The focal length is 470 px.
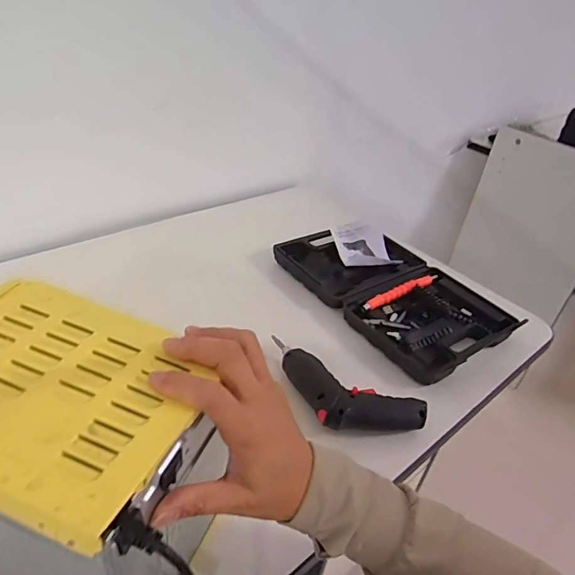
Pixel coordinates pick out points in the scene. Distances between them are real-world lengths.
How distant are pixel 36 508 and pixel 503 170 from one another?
1755mm

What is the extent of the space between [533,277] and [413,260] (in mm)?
1235

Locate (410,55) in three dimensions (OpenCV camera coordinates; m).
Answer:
(0.446, -0.838, 1.689)

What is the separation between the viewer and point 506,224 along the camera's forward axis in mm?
1748

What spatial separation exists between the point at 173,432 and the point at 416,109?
175.9 cm

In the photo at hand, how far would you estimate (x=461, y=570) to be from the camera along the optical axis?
321mm

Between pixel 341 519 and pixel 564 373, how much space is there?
192.4cm

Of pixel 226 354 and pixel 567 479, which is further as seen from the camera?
pixel 567 479

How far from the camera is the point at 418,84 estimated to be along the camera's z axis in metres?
1.723

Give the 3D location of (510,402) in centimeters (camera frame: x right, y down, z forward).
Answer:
(96.7, 49.9, 202.6)

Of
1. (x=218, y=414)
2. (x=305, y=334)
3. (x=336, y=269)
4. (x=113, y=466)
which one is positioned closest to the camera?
(x=113, y=466)

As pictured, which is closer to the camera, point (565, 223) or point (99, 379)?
point (99, 379)

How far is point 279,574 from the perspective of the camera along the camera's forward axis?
15.46 inches

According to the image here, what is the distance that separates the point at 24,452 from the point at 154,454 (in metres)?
0.069

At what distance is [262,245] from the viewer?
84.3 cm

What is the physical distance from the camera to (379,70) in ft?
5.831

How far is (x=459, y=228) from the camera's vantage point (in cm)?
191.1

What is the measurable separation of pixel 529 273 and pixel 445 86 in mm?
776

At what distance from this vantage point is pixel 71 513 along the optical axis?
22.7 centimetres

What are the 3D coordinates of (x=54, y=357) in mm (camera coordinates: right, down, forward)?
(-157, 47, 314)

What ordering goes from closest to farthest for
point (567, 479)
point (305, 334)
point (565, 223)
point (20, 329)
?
point (20, 329) < point (305, 334) < point (565, 223) < point (567, 479)

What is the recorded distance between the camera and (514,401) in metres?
2.016

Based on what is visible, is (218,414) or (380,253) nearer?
(218,414)
